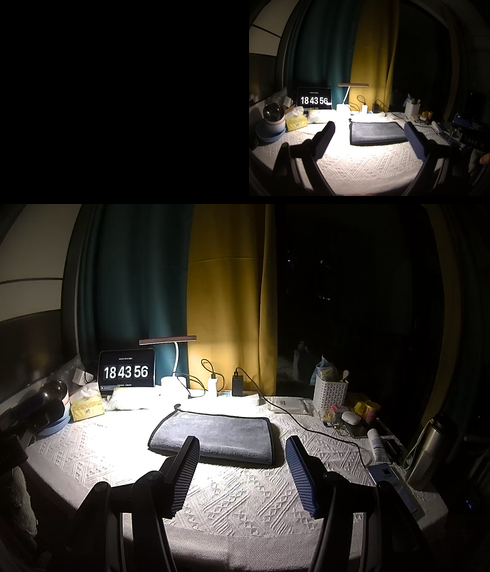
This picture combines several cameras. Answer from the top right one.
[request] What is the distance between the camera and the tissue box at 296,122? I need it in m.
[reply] 0.335 m
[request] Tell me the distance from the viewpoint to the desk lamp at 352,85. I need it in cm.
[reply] 43.8 cm
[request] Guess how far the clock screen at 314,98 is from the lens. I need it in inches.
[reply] 21.4 in
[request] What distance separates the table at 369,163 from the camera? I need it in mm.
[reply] 271 mm
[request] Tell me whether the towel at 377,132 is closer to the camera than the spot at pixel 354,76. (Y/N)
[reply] Y
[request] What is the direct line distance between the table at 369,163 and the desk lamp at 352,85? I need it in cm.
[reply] 34.7 cm
